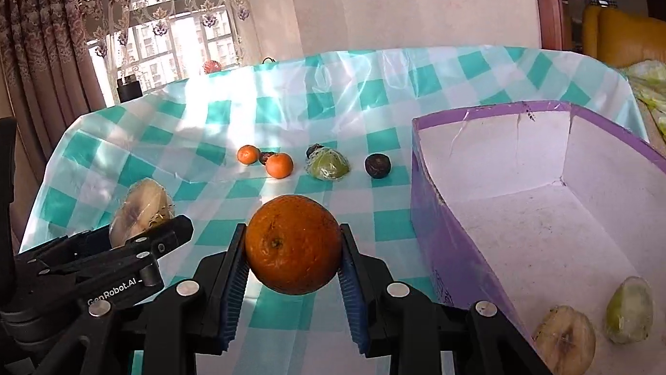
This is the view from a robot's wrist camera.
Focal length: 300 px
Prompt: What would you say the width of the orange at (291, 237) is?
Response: roughly 3.4cm

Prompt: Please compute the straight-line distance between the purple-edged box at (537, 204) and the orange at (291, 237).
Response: roughly 34.5cm

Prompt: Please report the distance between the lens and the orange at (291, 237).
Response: roughly 9.7cm

